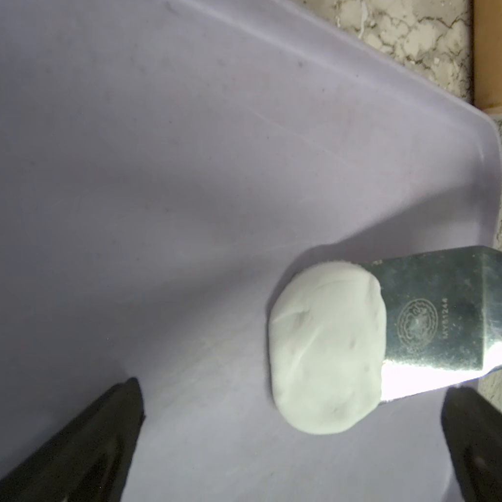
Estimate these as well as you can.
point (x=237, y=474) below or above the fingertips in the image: below
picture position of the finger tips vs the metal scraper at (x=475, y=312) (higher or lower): lower
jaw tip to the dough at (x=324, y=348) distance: 3.3 centimetres
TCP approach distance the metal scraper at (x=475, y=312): 4.5 centimetres
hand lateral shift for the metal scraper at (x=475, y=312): 7.9 centimetres right
